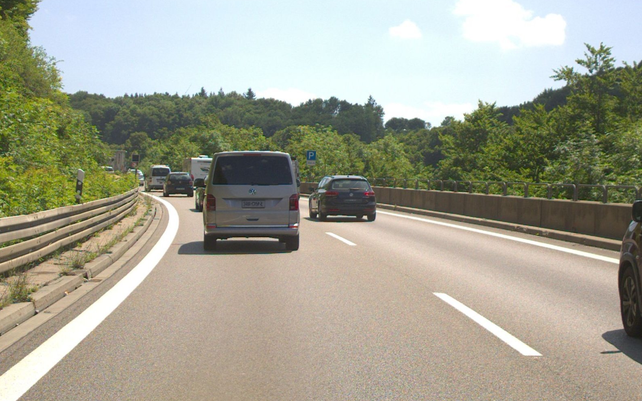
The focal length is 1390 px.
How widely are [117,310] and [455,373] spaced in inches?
223

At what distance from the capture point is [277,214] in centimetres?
2583

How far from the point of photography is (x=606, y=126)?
60.7 meters

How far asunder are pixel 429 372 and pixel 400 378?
415 millimetres

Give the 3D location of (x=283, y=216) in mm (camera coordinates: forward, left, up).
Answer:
(25829, 708, -294)

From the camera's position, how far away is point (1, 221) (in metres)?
18.5

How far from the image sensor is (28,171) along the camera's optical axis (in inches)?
1002

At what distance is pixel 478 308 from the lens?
15706 millimetres

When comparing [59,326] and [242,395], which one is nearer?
[242,395]

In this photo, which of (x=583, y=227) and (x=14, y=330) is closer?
(x=14, y=330)

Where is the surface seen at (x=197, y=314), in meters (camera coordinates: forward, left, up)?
(14.90, 1.33, -1.22)

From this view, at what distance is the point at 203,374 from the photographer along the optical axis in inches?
415

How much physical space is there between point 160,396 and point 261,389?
788 millimetres

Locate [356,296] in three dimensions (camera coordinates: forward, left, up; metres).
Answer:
(17.35, -0.44, -1.20)

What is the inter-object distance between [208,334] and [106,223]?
16439mm

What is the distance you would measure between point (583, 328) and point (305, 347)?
317cm

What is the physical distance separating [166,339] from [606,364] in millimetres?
3901

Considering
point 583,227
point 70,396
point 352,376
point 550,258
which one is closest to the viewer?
point 70,396

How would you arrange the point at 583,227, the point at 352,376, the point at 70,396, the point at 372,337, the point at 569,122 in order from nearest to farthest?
1. the point at 70,396
2. the point at 352,376
3. the point at 372,337
4. the point at 583,227
5. the point at 569,122

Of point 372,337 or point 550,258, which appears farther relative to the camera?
point 550,258

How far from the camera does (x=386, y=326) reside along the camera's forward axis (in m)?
13.7

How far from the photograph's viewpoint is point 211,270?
21.1 meters

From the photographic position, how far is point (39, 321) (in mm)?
14100
